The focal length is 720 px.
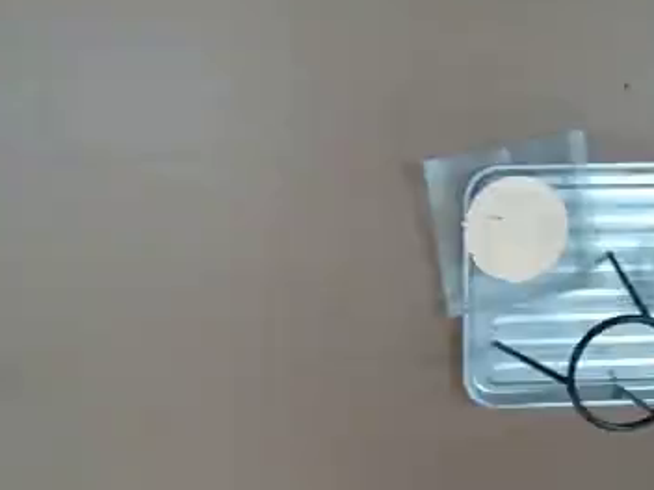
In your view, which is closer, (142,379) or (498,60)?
(498,60)

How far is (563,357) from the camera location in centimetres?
57.9

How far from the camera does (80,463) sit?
623mm

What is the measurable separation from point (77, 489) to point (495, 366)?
1.224 ft

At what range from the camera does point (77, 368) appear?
0.61 meters

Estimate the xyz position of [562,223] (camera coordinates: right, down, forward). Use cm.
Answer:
(18.5, -1.7, 55.6)

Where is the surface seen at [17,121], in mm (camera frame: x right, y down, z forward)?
(-232, -91, 590)

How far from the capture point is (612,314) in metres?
0.57

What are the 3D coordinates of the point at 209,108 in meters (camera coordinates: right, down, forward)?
(-0.088, -0.102, 0.577)

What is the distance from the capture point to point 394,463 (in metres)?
0.60

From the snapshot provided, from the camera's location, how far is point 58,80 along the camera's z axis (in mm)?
583

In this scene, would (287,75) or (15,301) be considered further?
(15,301)

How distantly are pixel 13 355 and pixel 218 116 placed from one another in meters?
0.26

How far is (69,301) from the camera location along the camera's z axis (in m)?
0.60

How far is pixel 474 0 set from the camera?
21.76 inches

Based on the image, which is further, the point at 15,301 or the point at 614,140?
the point at 15,301

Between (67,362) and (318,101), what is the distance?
29.5cm

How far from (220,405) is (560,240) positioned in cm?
31.1

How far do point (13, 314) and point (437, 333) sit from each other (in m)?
0.34

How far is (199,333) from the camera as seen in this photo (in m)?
0.60

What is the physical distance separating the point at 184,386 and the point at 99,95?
237 millimetres
